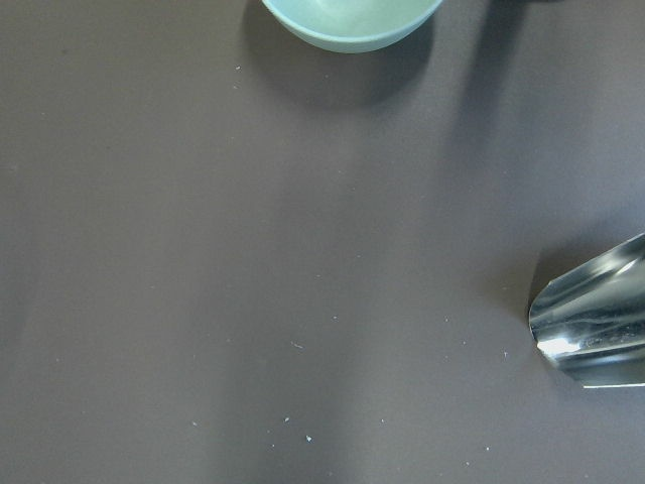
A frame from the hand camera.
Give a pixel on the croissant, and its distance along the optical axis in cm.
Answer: Not in the image
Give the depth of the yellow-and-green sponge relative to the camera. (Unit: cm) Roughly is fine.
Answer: Yellow-and-green sponge not found
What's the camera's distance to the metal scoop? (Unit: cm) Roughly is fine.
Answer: 29 cm
